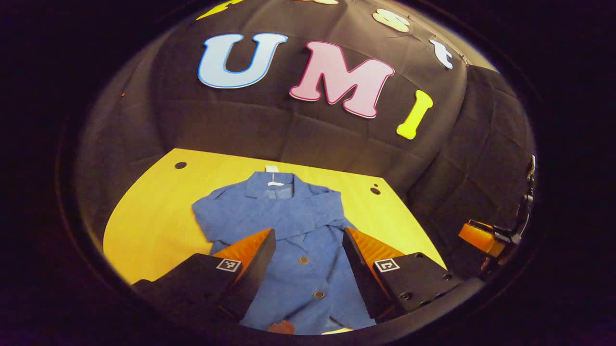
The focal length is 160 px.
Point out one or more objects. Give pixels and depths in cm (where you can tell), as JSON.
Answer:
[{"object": "table", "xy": [144, 211]}, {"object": "blue garment", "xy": [288, 226]}, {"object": "white tag", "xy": [272, 169], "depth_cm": 60.6}]

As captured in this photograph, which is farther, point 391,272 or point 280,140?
point 280,140

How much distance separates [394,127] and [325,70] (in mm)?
394

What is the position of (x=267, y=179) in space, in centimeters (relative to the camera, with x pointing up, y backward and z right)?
(-0.9, -52.7, -14.3)

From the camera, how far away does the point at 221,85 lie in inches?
15.47

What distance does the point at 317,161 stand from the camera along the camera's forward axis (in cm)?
67.6

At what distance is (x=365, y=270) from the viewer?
0.077 m

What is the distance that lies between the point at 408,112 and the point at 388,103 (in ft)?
0.396

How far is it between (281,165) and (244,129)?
23.0 centimetres

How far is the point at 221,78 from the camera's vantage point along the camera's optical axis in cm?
37.1

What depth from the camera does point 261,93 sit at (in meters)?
0.440

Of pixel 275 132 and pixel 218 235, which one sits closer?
pixel 218 235

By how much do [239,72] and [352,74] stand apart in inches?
15.47

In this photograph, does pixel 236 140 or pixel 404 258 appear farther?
pixel 236 140

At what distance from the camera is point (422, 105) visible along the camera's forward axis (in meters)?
0.479

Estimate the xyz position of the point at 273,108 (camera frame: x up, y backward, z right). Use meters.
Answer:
(0.274, -0.487, -0.123)

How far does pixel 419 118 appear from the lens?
0.532 m

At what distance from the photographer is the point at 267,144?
1.963ft
